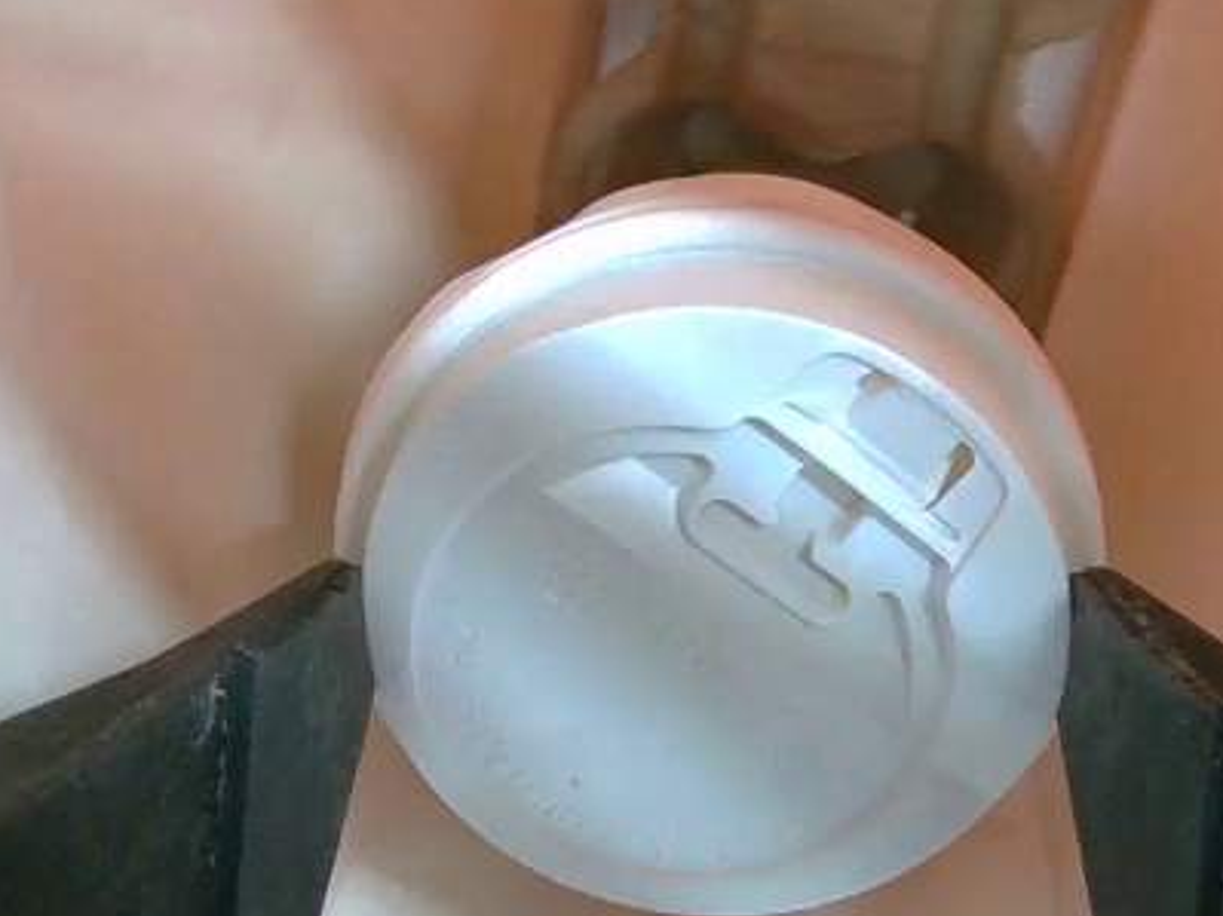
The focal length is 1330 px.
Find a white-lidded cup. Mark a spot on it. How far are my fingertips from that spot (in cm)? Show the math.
Where the fingertips would meet: at (710, 597), depth ≈ 14.9 cm
White-lidded cup: at (706, 565), depth ≈ 14.0 cm
Ahead = object depth - fingertip depth = 14.0 - 14.9 = -0.9 cm
Right of the fingertips ≈ 0.0 cm
Down from the fingertips ≈ -0.4 cm
Total distance = √(ahead² + right² + down²) = √((-0.9)² + 0.0² + (-0.4)²) = 1.0 cm
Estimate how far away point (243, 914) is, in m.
0.108
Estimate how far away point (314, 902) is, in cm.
12.7
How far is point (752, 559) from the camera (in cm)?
14.0
